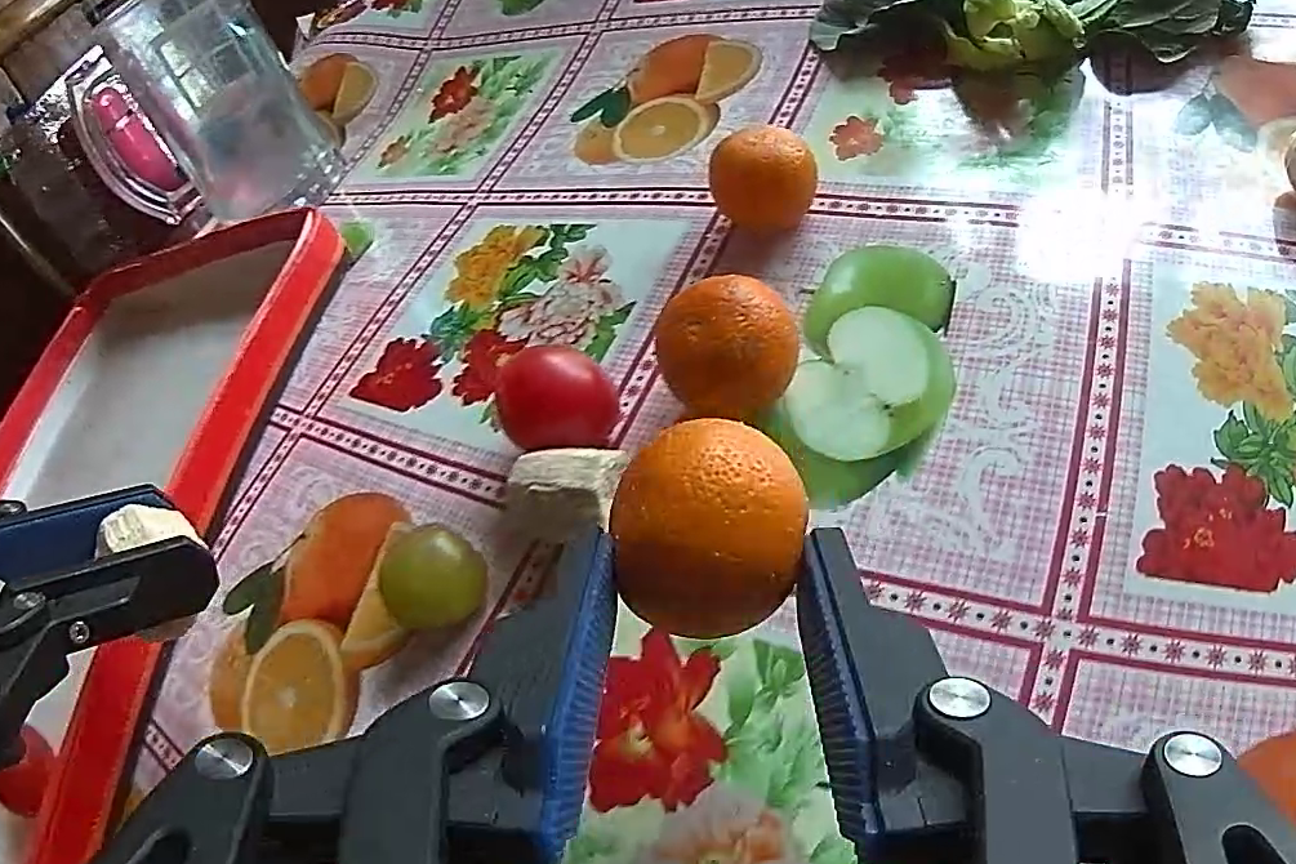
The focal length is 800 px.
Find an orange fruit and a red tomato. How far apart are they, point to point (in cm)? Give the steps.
Orange fruit: pixel (712, 507), depth ≈ 10.9 cm
Red tomato: pixel (553, 396), depth ≈ 19.6 cm
Offset in the image plane ≈ 3.9 cm
Depth offset = 19.6 − 10.9 = 8.7 cm
Distance = √(offset in the image plane² + depth offset²) = √(3.9² + 8.7²) = 9.5 cm
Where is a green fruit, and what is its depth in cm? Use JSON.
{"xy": [432, 577], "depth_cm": 17.5}
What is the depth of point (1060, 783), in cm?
6.1
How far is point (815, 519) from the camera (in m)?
0.18
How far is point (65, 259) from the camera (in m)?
0.63
